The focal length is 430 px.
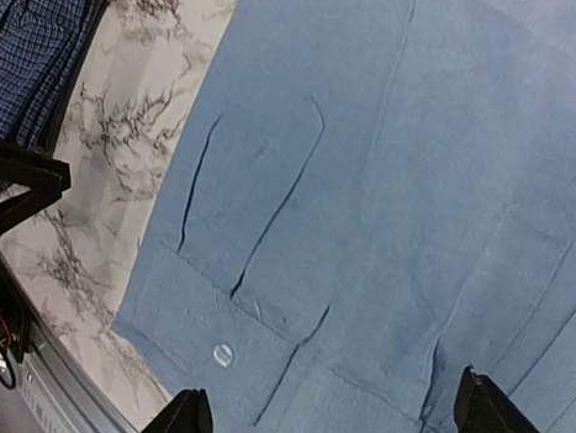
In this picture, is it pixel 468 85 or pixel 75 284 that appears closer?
pixel 468 85

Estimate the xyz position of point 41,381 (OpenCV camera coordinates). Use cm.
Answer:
(-25.4, 17.0, 36.5)

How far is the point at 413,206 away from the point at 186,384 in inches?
6.38

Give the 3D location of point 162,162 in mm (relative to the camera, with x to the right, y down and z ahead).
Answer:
(-84, -35, 274)

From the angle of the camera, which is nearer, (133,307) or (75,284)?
(133,307)

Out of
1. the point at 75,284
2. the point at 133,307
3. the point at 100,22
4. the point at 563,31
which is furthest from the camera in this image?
the point at 100,22

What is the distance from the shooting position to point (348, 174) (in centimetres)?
18.9

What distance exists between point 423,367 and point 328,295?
53mm

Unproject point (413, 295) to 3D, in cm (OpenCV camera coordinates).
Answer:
(5.3, 3.4, 17.2)

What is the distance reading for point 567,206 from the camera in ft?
0.463

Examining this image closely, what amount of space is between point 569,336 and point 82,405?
1.181 ft

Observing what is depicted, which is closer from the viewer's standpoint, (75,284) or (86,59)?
(75,284)

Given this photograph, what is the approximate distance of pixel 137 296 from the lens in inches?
10.22

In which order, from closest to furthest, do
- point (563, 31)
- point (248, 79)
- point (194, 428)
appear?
1. point (194, 428)
2. point (563, 31)
3. point (248, 79)

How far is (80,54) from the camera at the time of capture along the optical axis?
365 mm

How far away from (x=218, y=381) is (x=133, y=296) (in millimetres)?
85

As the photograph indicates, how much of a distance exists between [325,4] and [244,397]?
210 mm

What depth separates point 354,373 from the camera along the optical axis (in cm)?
18.0

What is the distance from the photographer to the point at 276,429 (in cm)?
19.7

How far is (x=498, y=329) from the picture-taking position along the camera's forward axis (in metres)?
0.151

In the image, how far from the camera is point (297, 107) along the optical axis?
8.21 inches

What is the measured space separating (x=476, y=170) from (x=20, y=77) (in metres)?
0.395

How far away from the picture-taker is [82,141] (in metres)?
0.343
